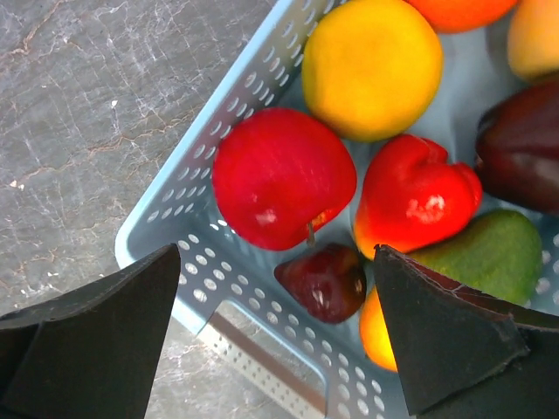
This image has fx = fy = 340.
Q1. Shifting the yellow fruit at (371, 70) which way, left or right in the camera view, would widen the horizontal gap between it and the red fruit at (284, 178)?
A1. right

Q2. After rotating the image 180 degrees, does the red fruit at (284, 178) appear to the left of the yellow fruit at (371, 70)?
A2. no

